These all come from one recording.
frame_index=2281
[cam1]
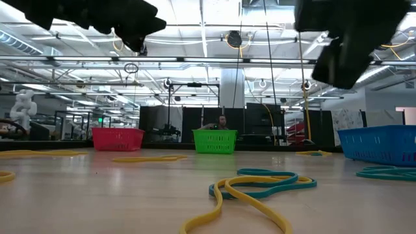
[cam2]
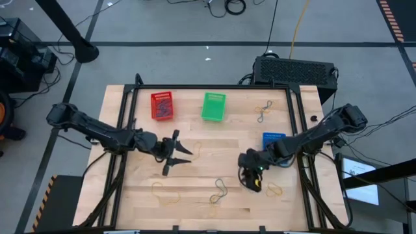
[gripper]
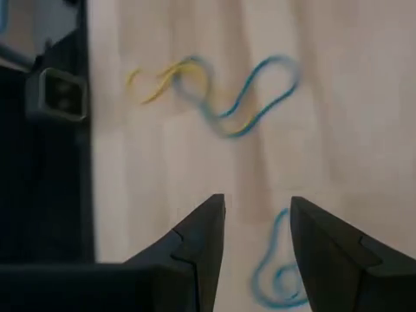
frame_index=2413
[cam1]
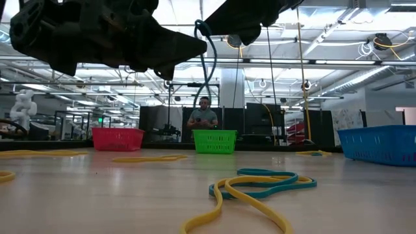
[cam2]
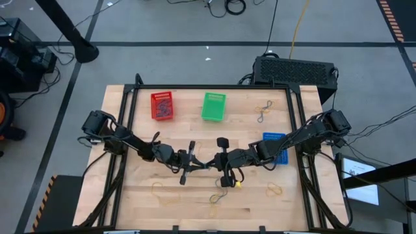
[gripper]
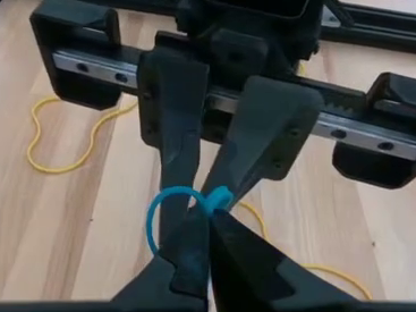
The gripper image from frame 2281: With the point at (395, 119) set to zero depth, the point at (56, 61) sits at 5.2 inches.
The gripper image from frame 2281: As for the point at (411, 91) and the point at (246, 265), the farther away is the point at (246, 265).
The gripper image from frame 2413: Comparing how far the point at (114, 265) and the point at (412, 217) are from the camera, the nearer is the point at (114, 265).
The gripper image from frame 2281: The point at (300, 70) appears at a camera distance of 8.0 inches.
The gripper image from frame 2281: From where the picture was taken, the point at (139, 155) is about 10.7 inches away.
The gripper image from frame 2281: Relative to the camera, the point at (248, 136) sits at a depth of 8.6 inches.
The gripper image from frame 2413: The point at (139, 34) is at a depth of 18.0 inches.
